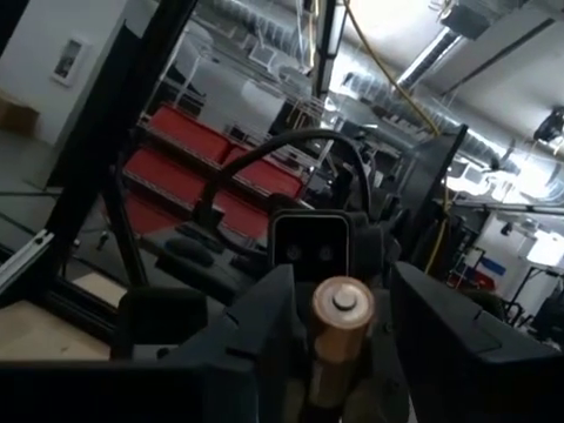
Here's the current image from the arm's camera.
the spot at (515, 232) or the spot at (405, 182) in front:
the spot at (405, 182)
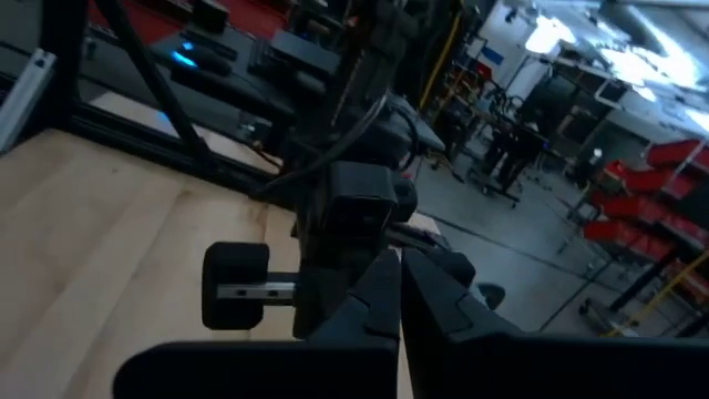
the spot at (535, 118) or the spot at (255, 298) in front:
the spot at (255, 298)
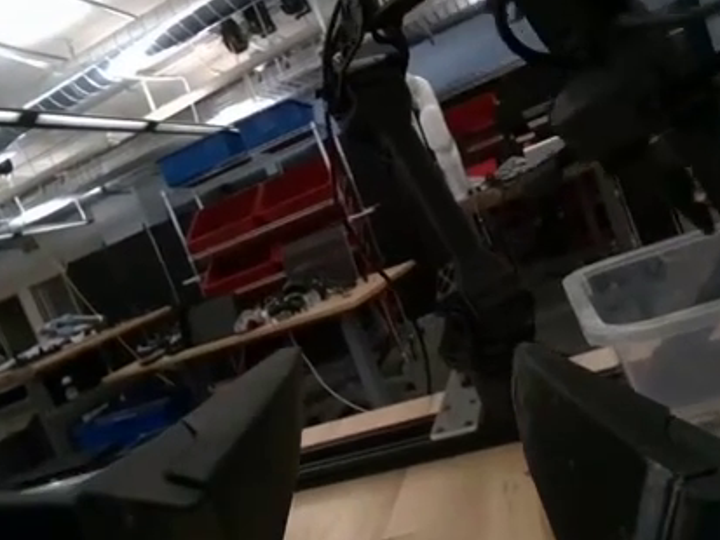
the spot at (68, 68) or the spot at (504, 194) in front:
the spot at (504, 194)
